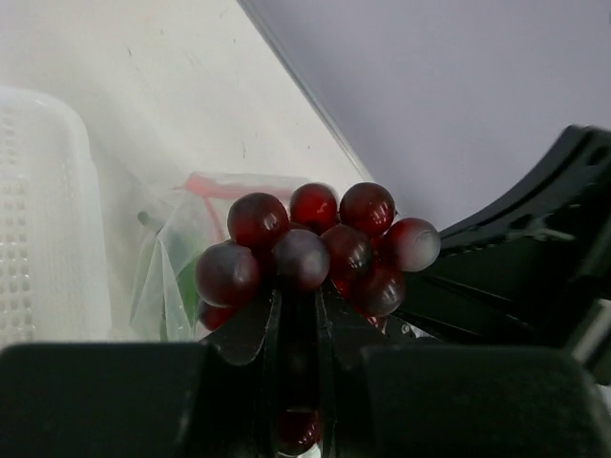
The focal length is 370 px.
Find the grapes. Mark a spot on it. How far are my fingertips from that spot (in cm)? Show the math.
Where the fingertips would meet: at (302, 280), depth ≈ 14.9 cm
Grapes: at (315, 246), depth ≈ 11.6 cm
Ahead = object depth - fingertip depth = 11.6 - 14.9 = -3.3 cm
Right of the fingertips ≈ 0.5 cm
Down from the fingertips ≈ -1.5 cm
Straight-line distance = sqrt(ahead^2 + right^2 + down^2) = sqrt((-3.3)^2 + 0.5^2 + (-1.5)^2) = 3.7 cm
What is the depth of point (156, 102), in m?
0.470
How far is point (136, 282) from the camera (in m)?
0.408
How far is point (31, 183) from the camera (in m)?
0.360
